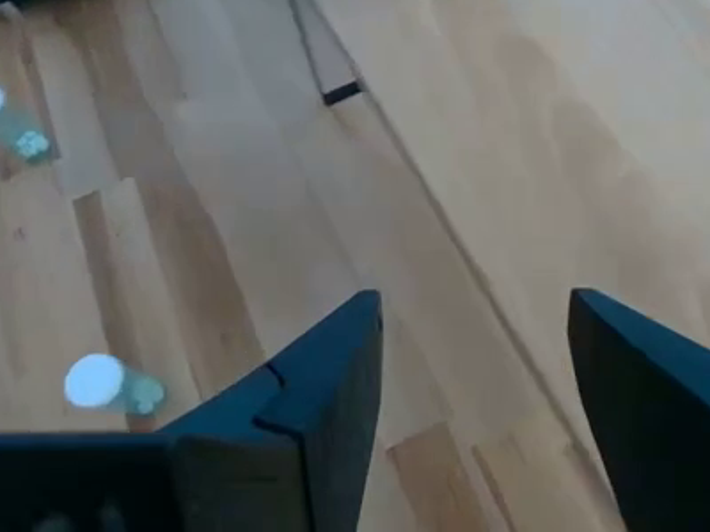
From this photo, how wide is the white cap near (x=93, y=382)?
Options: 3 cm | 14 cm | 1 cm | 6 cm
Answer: 3 cm
